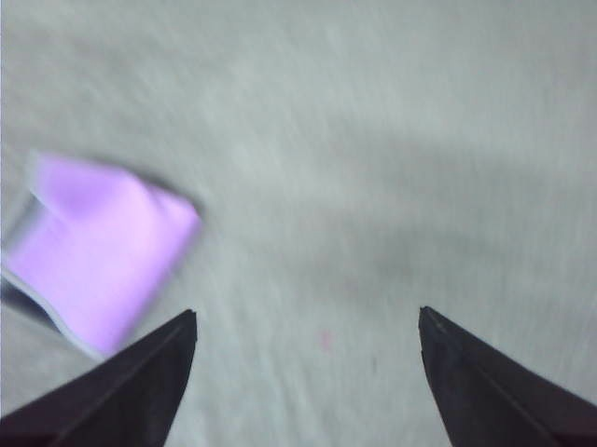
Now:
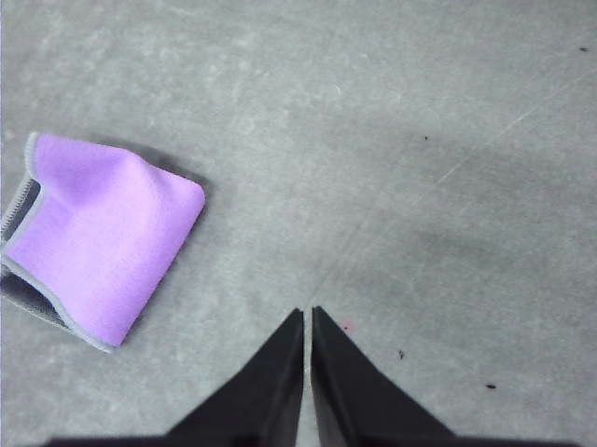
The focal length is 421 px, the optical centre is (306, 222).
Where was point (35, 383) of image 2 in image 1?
[31, 388]
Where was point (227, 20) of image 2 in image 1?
[219, 49]
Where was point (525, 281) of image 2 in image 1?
[485, 298]
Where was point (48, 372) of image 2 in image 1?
[44, 378]
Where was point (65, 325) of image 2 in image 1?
[60, 332]
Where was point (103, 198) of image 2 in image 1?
[100, 215]
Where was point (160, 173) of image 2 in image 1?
[156, 194]
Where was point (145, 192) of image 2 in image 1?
[141, 210]
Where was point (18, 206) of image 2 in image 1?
[17, 219]
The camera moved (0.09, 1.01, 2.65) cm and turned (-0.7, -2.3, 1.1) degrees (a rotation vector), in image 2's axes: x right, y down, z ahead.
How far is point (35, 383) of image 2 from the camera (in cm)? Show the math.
Match in image 1: (31, 388)
Lens distortion: small
Without the rotation = (31, 388) rotated by (0.7, 2.3, -1.1) degrees = (59, 383)
Shift in x = 59 − 35 = 24 px
Pixels from centre = 59 − 306 = -247 px
Depth = (focal length × move right − pixels from centre × move ahead) ÷ shift = (421 × 0.09 − (-247) × 2.65) ÷ 24 = (37.89 − (-654.55)) ÷ 24 = 692.44 ÷ 24 = 28.9 cm
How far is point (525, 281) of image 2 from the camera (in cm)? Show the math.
Match in image 1: (485, 298)
Lens distortion: small
Without the rotation = (485, 298) rotated by (0.7, 2.3, -1.1) degrees = (506, 290)
Shift in x = 506 − 525 = -19 px
Pixels from centre = 506 − 306 = 200 px
Depth = (focal length × move right − pixels from centre × move ahead) ÷ shift = (421 × 0.09 − 200 × 2.65) ÷ (-19) = (37.89 − 530) ÷ (-19) = -492.11 ÷ (-19) = 25.9 cm
